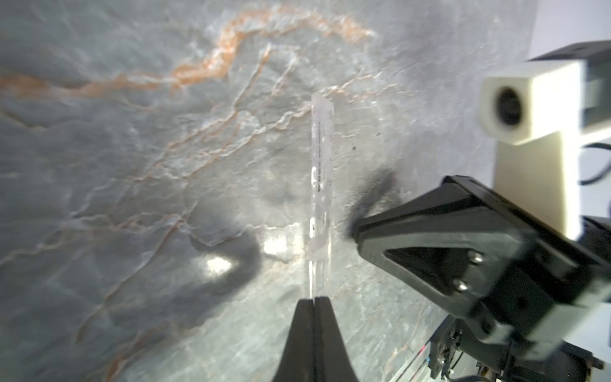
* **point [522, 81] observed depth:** 9.2 cm
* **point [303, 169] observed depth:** 11.6 cm
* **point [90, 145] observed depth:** 6.5 cm
